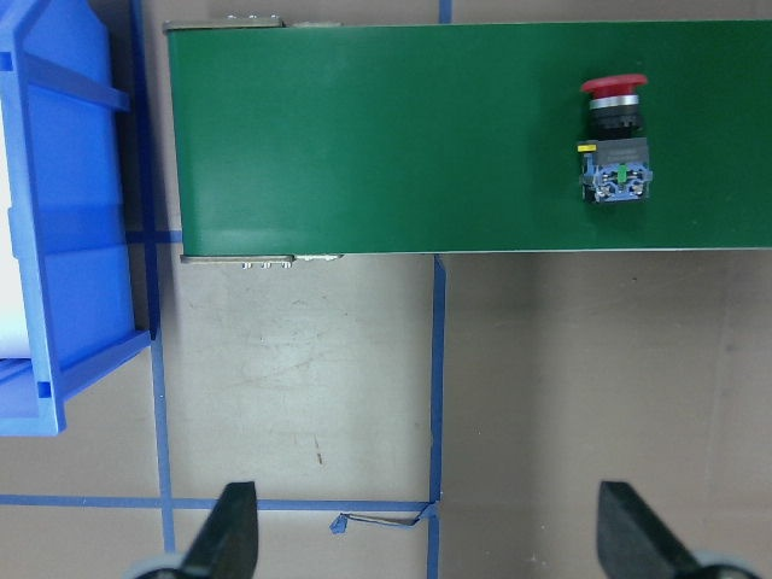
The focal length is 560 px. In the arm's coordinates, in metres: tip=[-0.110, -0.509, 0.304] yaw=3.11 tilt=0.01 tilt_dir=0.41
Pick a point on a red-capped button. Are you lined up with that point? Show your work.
Red-capped button: at (618, 85)
Spot straight below the gripper: (410, 316)
Gap right in the image ≈ 0.133 m
Gap up in the image ≈ 0.163 m
Image right, in the arm's axes = (cos(yaw), sin(yaw)) = (cos(3.11), sin(3.11)) = (-1.000, 0.032)
Image up, in the arm's axes = (-sin(yaw), cos(yaw)) = (-0.032, -1.000)
Move = gap right × image right + gap up × image up = 0.133 × (-1.000, 0.032) + 0.163 × (-0.032, -1.000) = (-0.138, -0.159) m
New position = tip + move = (-0.110, -0.509) + (-0.138, -0.159) = (-0.248, -0.668) m
Distance to move = √((-0.138)² + (-0.159)²) = 0.211 m
Lined up (within 0.02 m)? 0.211 ≥ 0.02, so no
